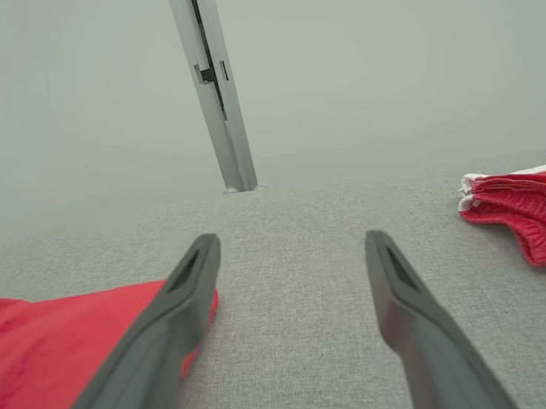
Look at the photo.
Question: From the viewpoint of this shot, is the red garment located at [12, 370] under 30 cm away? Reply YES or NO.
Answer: YES

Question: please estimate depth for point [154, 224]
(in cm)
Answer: 43.6 cm

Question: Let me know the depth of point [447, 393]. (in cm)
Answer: 6.2 cm

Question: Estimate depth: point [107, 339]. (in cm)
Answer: 22.6 cm

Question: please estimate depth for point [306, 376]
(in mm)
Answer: 216 mm

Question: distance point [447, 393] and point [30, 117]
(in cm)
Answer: 92.8 cm

